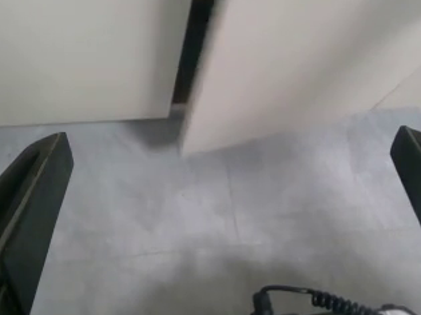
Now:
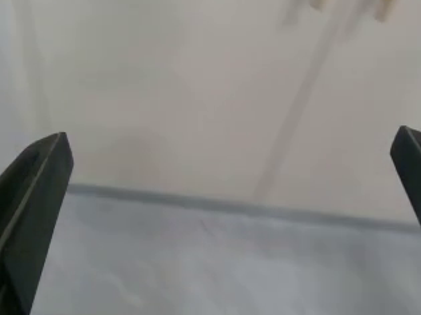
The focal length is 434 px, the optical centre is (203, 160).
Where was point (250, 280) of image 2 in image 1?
[175, 195]
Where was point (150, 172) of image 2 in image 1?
[33, 106]
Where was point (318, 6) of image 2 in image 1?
out of view
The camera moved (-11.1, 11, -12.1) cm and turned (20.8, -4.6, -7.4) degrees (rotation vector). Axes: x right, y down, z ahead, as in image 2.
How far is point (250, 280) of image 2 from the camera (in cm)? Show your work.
Match in image 1: (175, 195)
Lens distortion: small
Corrected for the turn = (175, 195) rotated by (-20.8, 4.6, 7.4) degrees = (193, 363)
Shift in y = 363 - 280 = 83 px
Pixels from centre = 363 - 160 = 203 px
Depth = (focal length × move down - pixels from centre × move ahead) / shift = (434 × 11 - 203 × (-12.1)) / 83 = (4774 - (-2456.3)) / 83 = 7230.3 / 83 = 87.1 cm
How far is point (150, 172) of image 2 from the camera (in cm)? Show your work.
Match in image 1: (33, 106)
Lens distortion: small
Corrected for the turn = (33, 106) rotated by (-20.8, 4.6, 7.4) degrees = (68, 245)
Shift in x = 68 - 150 = -82 px
Pixels from centre = 68 - 203 = -135 px
Depth = (focal length × move right - pixels from centre × move ahead) / shift = (434 × (-11.1) - (-135) × (-12.1)) / (-82) = (-4817.4 - 1633.5) / (-82) = -6450.9 / (-82) = 78.7 cm
